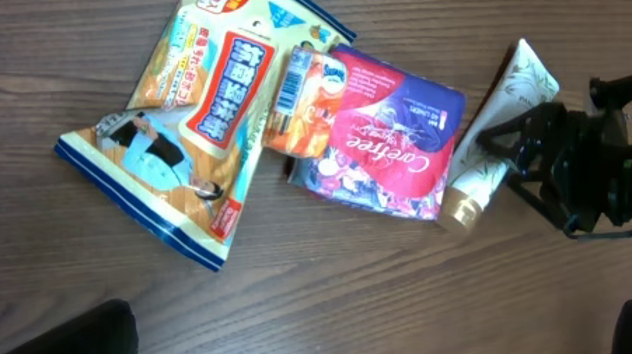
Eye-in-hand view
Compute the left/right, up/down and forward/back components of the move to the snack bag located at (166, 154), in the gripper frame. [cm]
Move 14.0 cm left, 6.1 cm down and 21.8 cm forward.
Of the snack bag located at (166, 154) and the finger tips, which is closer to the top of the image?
The snack bag located at (166, 154) is nearer the top of the image than the finger tips.
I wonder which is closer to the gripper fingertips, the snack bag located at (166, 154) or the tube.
The answer is the snack bag.
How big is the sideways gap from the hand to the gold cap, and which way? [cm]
It's 8.5 cm right.
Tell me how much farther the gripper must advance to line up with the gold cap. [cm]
About 28.4 cm along the axis.
